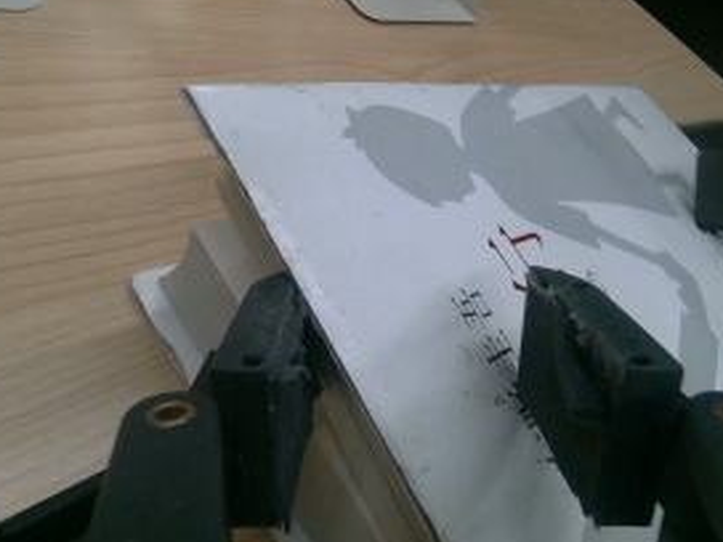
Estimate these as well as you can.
From the viewpoint of this photo, the surface at (599, 487) is 7.3 cm away.
Relative to the surface at (599, 508), the book @ (535, 192) is further back by 9.0 cm.
Comparing how far the surface at (277, 110) and the surface at (392, 423) are from the camera, the nearer is the surface at (392, 423).
The depth of the surface at (168, 410) is 6.8 cm.
